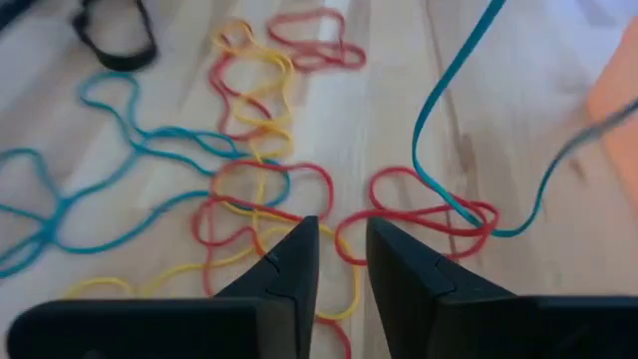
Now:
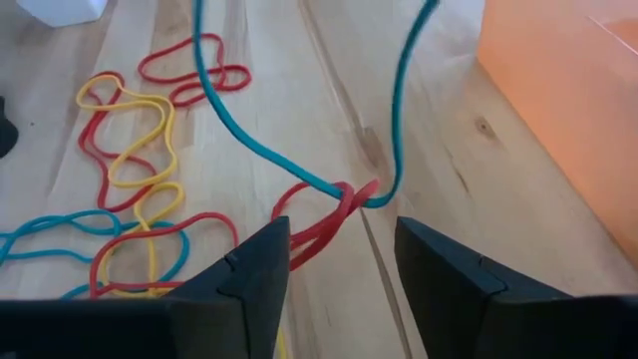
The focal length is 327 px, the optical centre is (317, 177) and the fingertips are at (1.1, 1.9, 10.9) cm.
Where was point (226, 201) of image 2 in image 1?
[328, 161]
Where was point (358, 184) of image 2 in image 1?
[447, 182]
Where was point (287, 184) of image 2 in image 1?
[381, 166]
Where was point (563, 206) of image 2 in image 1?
out of view
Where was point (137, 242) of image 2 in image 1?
[248, 170]
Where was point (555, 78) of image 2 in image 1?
out of view
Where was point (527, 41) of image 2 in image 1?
out of view
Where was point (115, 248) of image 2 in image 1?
[230, 169]
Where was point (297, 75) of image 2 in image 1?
[408, 71]
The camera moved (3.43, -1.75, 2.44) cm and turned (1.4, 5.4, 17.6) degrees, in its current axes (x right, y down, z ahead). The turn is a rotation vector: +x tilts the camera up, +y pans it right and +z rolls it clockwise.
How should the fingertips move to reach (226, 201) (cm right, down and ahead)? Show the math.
Match in image 1: (328, 161)
Lens distortion: small
With the camera's turn undone = (328, 161) rotated by (-1.4, -5.4, -17.6) degrees = (293, 171)
Parallax in x = 293 - 226 = 67 px
Pixels from centre = 293 - 317 = -24 px
Depth = (focal length * move right - pixels from centre * move ahead) / parallax = (327 * 3.43 - (-24) * 2.44) / 67 = (1121.61 - (-58.56)) / 67 = 1180.17 / 67 = 17.6 cm
Right of the camera = (x - centre x) * depth / focal length = (226 - 317) * 17.6 / 327 = -4.9 cm
Down from the camera = (y - centre y) * depth / focal length = (201 - 177) * 17.6 / 327 = 1.3 cm
Offset = (right, down, depth) - fingertips = (-4.9, 1.3, 17.6) - (1.1, 1.9, 10.9) = (-6.0, -0.6, 6.7) cm
Is that point where the fingertips would close? no
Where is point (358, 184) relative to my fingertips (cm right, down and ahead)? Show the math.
Match in image 1: (447, 182)
Lens distortion: small
With the camera's turn undone = (447, 182) rotated by (-1.4, -5.4, -17.6) degrees = (410, 156)
Parallax in x = 410 - 358 = 52 px
Pixels from centre = 410 - 317 = 93 px
Depth = (focal length * move right - pixels from centre * move ahead) / parallax = (327 * 3.43 - 93 * 2.44) / 52 = (1121.61 - 226.92) / 52 = 894.69 / 52 = 17.2 cm
Right of the camera = (x - centre x) * depth / focal length = (358 - 317) * 17.2 / 327 = 2.2 cm
Down from the camera = (y - centre y) * depth / focal length = (184 - 177) * 17.2 / 327 = 0.4 cm
Offset = (right, down, depth) - fingertips = (2.2, 0.4, 17.2) - (1.1, 1.9, 10.9) = (1.1, -1.5, 6.3) cm
Is that point where the fingertips would close? no
